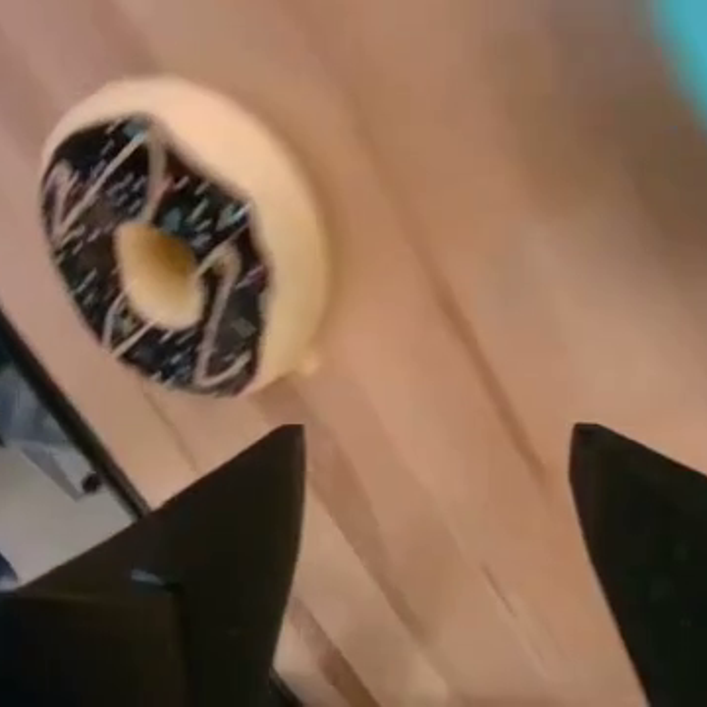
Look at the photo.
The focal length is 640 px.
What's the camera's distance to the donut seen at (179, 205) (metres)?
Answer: 0.141 metres
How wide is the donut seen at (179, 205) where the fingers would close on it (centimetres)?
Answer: 6.6 centimetres
